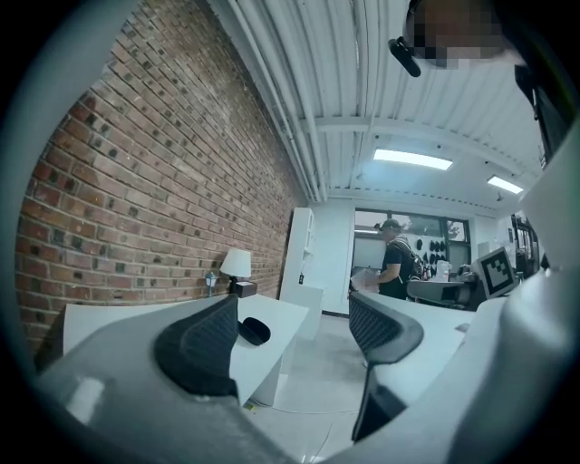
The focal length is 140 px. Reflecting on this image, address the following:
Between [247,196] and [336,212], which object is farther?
[336,212]

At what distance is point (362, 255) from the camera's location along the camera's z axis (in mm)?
2917

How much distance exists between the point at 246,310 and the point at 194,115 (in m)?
1.184

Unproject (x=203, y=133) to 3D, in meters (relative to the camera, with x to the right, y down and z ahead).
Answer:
(-0.521, -0.551, 0.627)

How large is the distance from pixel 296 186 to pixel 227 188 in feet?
5.388

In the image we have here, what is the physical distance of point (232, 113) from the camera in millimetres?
789

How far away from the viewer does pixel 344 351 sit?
1.237 meters

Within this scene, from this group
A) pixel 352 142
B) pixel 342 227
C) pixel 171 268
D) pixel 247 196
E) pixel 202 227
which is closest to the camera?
pixel 171 268

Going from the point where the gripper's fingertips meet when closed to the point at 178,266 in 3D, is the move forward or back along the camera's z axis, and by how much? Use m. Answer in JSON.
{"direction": "forward", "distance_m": 0.478}

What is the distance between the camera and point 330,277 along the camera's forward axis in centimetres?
269.9

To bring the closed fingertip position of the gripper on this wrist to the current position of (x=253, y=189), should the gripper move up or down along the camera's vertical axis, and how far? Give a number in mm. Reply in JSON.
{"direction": "up", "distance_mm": 393}

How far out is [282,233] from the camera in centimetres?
192.8

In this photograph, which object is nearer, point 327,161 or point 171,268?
point 171,268

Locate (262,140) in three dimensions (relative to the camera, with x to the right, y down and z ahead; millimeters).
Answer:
(-296, -858, 1211)

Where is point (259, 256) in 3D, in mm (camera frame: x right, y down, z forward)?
(-342, 312, 1400)

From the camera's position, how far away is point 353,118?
1367mm

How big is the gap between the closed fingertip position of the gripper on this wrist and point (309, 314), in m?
1.936

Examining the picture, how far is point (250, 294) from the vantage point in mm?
1030

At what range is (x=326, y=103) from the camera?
1.321m

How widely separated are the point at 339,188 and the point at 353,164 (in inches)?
35.16

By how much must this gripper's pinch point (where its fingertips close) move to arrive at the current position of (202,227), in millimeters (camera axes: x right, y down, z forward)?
(-544, -55, 625)

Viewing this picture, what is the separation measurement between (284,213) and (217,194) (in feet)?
3.838

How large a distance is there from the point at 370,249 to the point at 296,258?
199.5 cm

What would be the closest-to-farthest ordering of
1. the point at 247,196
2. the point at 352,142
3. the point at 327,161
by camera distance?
the point at 247,196
the point at 352,142
the point at 327,161

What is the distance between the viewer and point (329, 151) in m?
2.116

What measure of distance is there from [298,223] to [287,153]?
1.048 metres

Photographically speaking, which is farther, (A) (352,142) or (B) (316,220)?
(B) (316,220)
